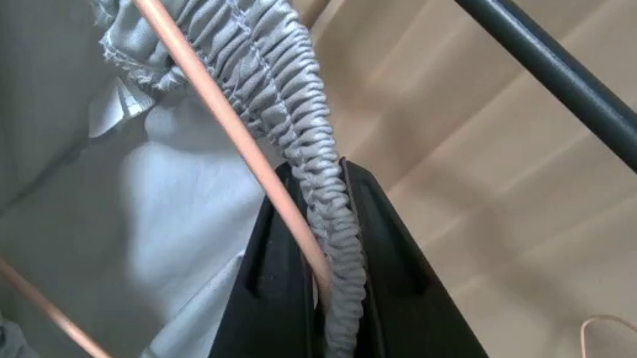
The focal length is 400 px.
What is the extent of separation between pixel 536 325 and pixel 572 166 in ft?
0.777

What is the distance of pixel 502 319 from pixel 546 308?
0.064 meters

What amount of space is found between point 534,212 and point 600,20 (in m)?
0.217

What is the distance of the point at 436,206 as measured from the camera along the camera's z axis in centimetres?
56.7

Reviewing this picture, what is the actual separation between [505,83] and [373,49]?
0.519ft

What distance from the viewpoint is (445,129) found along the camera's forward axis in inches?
20.42

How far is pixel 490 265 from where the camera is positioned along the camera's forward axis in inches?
21.92

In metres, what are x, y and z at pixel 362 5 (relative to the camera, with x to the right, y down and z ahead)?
(0.053, -0.211, 0.494)

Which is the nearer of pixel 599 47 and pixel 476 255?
pixel 599 47

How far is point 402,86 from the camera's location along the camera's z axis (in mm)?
517

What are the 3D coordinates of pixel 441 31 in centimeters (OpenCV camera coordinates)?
(13.9, -16.8, 46.6)

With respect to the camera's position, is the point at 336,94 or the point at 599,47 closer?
the point at 599,47

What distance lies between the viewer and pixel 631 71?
0.403 metres

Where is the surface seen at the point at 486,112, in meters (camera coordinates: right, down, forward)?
(0.197, -0.078, 0.485)

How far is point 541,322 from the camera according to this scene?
55.4cm

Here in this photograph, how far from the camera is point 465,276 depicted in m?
0.585

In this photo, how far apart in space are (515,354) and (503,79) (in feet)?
1.317

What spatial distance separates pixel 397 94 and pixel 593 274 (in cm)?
32.2

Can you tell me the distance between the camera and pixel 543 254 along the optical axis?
0.514 meters

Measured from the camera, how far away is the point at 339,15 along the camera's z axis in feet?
1.683
